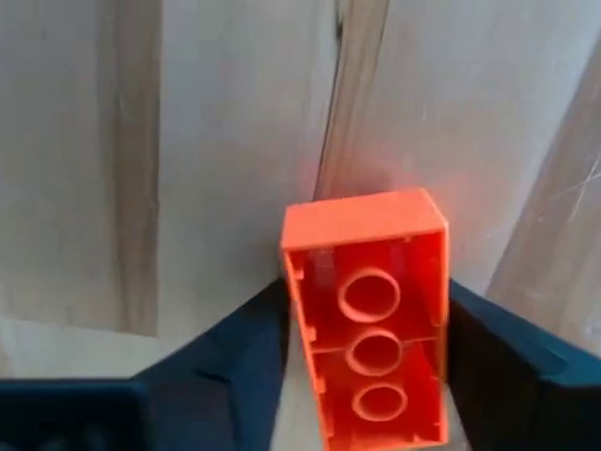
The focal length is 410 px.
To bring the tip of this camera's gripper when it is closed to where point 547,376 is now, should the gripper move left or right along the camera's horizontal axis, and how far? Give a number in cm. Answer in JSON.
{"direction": "right", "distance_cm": 1.9}

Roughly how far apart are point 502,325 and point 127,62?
0.094m

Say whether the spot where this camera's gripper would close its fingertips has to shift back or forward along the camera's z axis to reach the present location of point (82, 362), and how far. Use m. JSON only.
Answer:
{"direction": "forward", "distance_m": 0.025}

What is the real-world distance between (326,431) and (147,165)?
0.251ft

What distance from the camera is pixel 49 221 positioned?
109mm

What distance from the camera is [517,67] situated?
0.085m

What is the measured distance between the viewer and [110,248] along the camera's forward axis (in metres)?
0.112

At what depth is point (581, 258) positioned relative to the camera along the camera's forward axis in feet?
0.347

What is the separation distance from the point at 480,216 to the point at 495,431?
5.1 centimetres

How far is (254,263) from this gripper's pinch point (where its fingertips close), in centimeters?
3.1

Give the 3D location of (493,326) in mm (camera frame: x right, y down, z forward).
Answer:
(36, 19, 74)

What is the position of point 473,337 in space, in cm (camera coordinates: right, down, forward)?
(3.4, 2.2, 7.7)

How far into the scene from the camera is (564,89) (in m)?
0.086

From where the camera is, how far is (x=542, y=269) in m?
0.108

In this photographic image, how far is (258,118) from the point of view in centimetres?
9.3

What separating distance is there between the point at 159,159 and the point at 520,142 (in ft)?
0.282

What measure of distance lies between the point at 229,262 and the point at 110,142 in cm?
4.2

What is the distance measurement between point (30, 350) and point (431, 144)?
0.135 metres

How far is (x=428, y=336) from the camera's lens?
0.280 ft

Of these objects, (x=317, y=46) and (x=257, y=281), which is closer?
(x=317, y=46)

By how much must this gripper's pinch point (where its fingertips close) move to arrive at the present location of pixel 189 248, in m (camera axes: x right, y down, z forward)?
(-0.047, -0.013, 0.003)

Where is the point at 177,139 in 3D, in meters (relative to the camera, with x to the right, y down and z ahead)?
(-0.029, -0.020, 0.097)

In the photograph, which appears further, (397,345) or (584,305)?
(584,305)

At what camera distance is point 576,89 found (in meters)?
0.086

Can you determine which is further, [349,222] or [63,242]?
[63,242]
